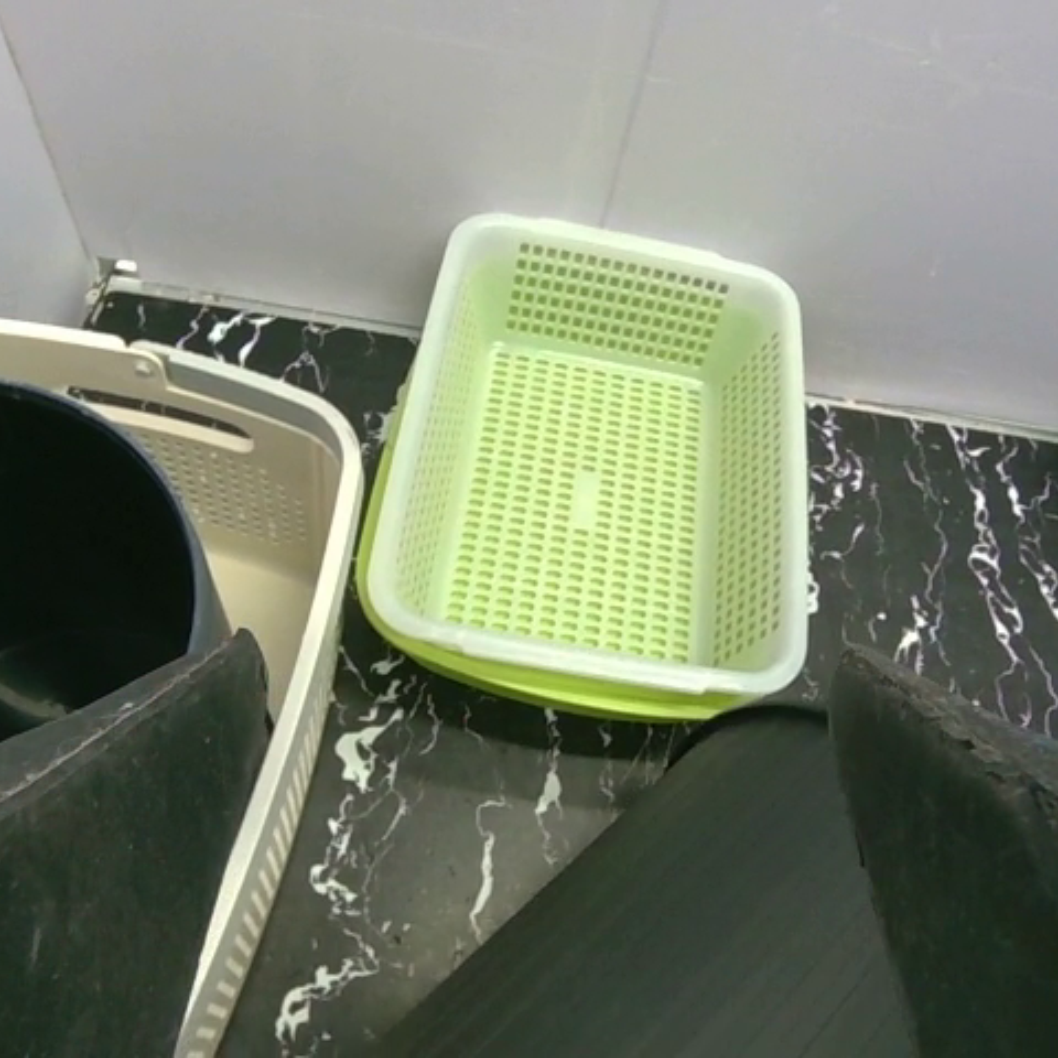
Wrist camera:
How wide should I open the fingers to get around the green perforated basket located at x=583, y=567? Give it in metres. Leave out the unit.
0.267
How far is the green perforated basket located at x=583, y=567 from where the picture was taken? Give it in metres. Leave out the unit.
0.686
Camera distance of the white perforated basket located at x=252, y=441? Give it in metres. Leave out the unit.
0.540
